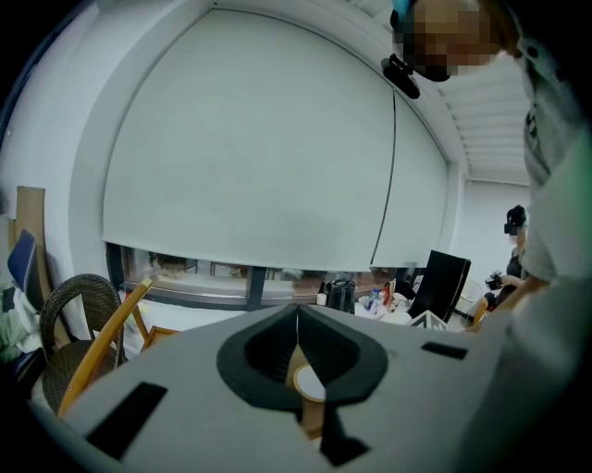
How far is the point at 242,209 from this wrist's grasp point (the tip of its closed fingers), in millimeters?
593

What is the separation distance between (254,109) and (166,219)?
0.664 metres

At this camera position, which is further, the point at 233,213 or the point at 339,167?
the point at 339,167

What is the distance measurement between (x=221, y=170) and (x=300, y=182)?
1.246 feet

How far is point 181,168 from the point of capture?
18.78 inches

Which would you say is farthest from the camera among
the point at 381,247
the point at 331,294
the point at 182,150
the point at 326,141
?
the point at 381,247

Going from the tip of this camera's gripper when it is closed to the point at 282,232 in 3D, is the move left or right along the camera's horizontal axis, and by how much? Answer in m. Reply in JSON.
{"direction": "left", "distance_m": 0.076}

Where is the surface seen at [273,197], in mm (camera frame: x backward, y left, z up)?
(-654, 109, 190)

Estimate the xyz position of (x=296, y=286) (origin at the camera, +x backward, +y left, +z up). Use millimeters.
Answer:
(-1204, -4, -449)

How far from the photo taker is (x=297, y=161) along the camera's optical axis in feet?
2.166

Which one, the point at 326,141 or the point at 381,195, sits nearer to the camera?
the point at 326,141

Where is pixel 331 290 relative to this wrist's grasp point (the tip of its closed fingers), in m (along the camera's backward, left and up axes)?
(-0.728, -0.217, -0.289)

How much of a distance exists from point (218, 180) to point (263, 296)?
806 mm

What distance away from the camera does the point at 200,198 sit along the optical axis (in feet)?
1.759

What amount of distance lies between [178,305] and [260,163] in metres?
0.941

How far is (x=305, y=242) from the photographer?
766 millimetres

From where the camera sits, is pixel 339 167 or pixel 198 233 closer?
pixel 198 233

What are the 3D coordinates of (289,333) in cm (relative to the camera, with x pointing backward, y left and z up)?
(-9.4, 0.5, -7.4)

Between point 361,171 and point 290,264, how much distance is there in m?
0.741

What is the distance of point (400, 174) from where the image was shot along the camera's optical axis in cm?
98.4

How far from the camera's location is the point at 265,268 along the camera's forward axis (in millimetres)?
761

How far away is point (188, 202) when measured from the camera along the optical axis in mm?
520

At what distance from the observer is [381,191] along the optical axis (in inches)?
36.30

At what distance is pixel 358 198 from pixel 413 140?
109.9 cm

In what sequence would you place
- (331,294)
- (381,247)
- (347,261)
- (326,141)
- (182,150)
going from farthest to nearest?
(381,247)
(347,261)
(331,294)
(326,141)
(182,150)

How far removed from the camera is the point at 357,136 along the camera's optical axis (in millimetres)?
759

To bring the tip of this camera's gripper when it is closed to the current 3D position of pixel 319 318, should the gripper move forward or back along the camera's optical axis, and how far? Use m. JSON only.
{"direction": "back", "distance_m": 0.025}
